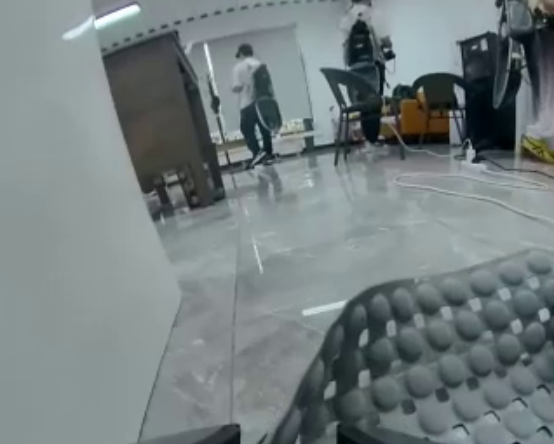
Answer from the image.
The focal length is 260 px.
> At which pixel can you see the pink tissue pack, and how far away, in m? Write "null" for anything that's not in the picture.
null
